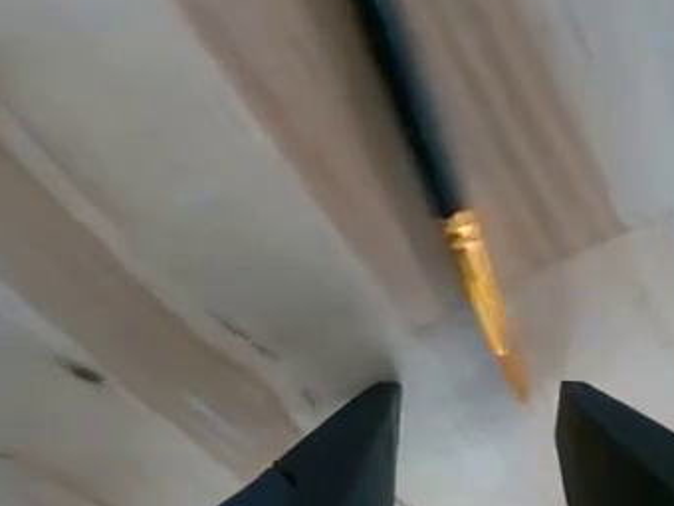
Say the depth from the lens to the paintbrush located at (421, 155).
Estimated at 3.2 inches.
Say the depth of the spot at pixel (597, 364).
Estimated at 4.0 inches.
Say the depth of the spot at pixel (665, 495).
Estimated at 2.4 inches.
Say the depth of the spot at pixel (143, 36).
Estimated at 2.9 inches.
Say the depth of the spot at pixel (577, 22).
Estimated at 2.8 inches.
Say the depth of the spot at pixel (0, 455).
Estimated at 4.5 inches.
